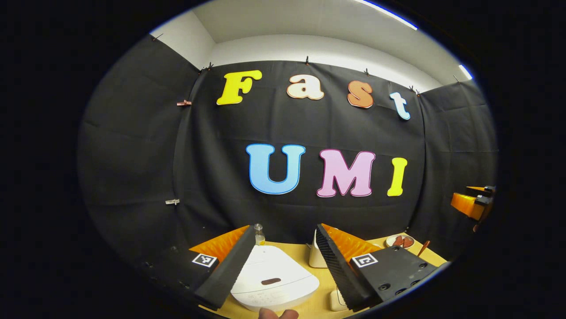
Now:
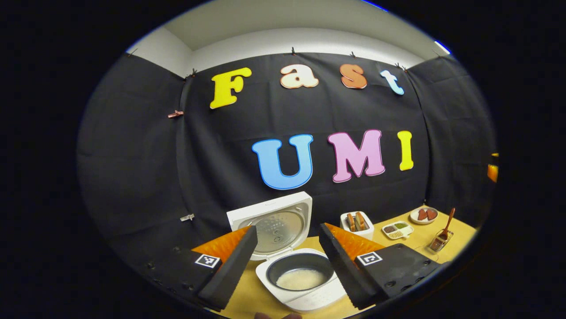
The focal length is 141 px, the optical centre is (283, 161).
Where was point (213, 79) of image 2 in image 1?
[225, 76]
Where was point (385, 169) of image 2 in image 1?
[372, 192]
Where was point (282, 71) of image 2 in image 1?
[291, 79]
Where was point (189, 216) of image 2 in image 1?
[174, 201]
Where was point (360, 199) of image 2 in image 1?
[340, 217]
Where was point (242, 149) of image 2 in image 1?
[237, 149]
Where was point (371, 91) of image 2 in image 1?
[376, 112]
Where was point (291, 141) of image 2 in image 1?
[283, 149]
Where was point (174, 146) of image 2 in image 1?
[175, 133]
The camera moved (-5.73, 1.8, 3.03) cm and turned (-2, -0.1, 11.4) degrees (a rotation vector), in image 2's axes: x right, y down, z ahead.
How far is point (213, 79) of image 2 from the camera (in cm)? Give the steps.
Match in image 1: (225, 76)
Lens distortion: too large to triangulate
Depth ≈ 74.5 cm
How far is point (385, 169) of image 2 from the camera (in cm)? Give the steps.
Match in image 1: (372, 192)
Lens distortion: too large to triangulate
Depth ≈ 72.5 cm
